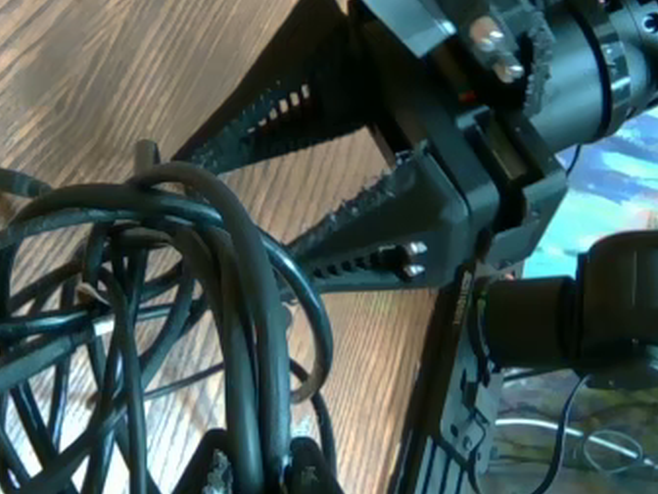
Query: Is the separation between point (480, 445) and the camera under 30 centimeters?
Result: No
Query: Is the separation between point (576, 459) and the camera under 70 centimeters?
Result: No
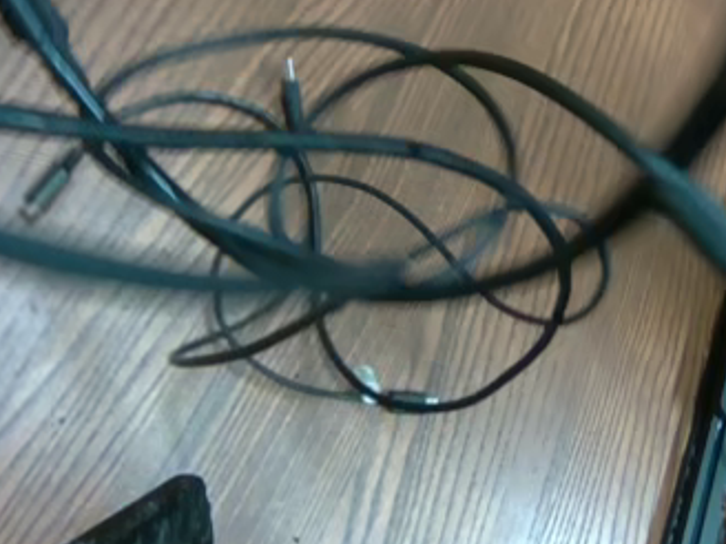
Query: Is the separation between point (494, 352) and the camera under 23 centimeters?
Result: No
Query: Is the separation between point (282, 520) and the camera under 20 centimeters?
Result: No
